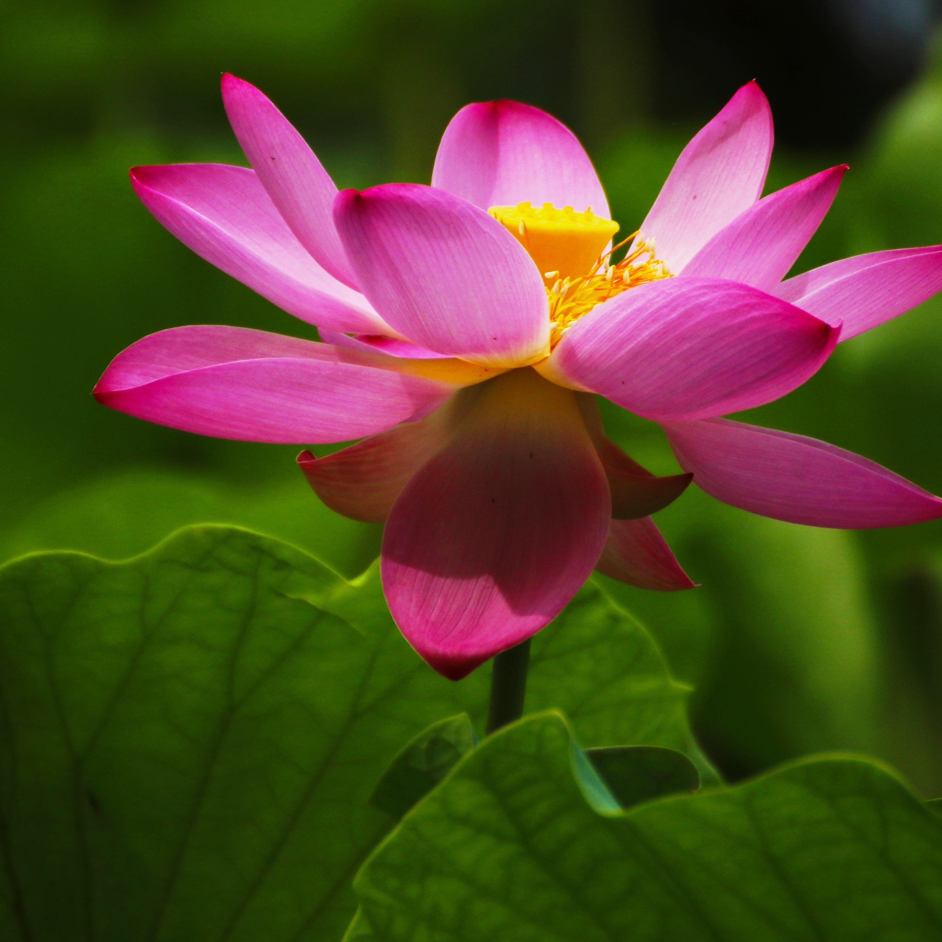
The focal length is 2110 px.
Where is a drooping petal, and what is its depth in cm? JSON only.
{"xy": [263, 388], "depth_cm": 44.1}
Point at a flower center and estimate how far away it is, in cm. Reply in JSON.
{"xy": [578, 258], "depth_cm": 51.8}
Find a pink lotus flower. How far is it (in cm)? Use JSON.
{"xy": [518, 355], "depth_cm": 45.5}
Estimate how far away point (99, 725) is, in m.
0.49
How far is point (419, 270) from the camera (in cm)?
43.9
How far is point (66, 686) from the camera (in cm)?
49.1
